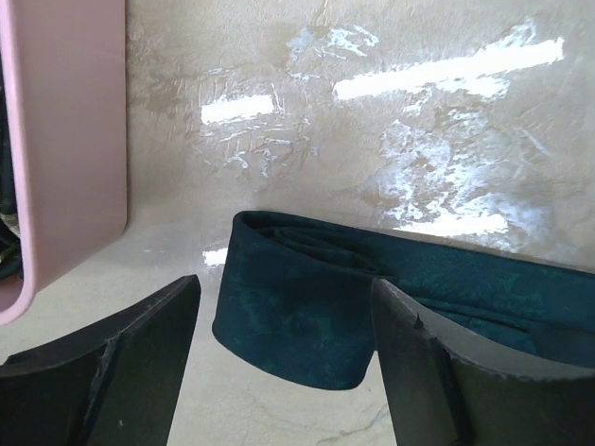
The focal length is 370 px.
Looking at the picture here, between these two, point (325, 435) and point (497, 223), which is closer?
point (497, 223)

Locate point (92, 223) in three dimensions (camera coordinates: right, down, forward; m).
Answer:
(-0.102, 0.000, 0.184)

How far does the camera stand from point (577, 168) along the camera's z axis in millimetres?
186

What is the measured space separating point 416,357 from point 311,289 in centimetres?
8.1

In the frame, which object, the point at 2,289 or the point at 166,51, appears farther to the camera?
the point at 166,51

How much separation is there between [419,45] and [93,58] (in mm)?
155

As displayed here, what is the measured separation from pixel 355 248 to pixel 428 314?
103mm

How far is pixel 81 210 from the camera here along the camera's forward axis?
0.568 feet

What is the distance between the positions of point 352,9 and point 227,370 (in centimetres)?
22.7

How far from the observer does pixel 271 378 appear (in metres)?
0.244

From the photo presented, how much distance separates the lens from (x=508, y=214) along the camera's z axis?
19.7 cm

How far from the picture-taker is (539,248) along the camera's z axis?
19.9 cm

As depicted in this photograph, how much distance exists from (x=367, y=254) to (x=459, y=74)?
10.4 centimetres

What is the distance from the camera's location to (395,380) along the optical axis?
111 mm

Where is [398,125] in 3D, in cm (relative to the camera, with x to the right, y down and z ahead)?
(5.3, -5.1, 19.2)

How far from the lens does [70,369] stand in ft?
0.216

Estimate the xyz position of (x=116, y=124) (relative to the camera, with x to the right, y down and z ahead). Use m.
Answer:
(-0.096, -0.052, 0.196)

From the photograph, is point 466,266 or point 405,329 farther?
point 466,266

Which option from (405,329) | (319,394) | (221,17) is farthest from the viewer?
(319,394)

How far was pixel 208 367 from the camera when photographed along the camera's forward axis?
0.247 m

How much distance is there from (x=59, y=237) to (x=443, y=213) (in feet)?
0.616

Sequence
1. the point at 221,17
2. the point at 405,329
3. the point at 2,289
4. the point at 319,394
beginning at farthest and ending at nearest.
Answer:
the point at 319,394 → the point at 221,17 → the point at 2,289 → the point at 405,329

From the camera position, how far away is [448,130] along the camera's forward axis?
0.190m
